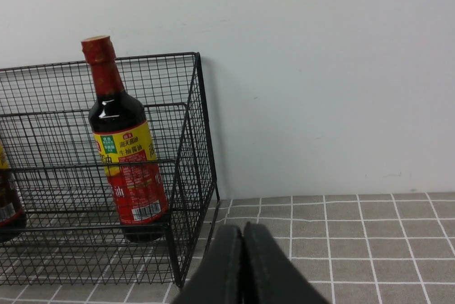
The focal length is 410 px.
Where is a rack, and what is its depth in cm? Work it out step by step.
Location: (72, 248)
Opposite edges: (69, 62), (75, 283)
Size in the image = sqrt((75 - 69)^2 + (283 - 62)^2) = 221 px
Real size ≈ 30.9 cm
Depth = focal length * real size / size in the image = 410 * 30.9 / 221 = 57.3 cm
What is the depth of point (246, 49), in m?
0.557
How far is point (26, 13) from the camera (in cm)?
57.5
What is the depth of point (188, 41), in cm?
56.3
